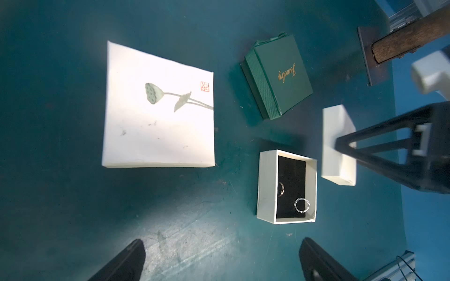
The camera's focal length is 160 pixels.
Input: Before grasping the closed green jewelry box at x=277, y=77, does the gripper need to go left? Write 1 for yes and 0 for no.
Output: 0
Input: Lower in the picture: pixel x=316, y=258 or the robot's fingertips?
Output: Pixel x=316, y=258.
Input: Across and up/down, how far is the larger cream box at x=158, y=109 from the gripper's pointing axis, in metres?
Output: Left: 0.052 m / up: 0.057 m.
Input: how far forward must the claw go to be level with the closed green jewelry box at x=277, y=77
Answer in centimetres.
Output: 15.4 cm.
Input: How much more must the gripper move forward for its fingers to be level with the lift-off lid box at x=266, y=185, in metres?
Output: 0.100 m.
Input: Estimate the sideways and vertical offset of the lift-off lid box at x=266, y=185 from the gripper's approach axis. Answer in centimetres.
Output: Right: 5.7 cm / down: 4.3 cm.
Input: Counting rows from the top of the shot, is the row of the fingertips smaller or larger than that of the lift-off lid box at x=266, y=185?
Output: Larger.
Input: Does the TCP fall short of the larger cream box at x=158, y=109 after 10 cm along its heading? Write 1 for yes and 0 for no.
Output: 0
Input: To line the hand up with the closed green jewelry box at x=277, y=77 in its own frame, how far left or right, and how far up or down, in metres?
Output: Right: 0.070 m / up: 0.073 m.
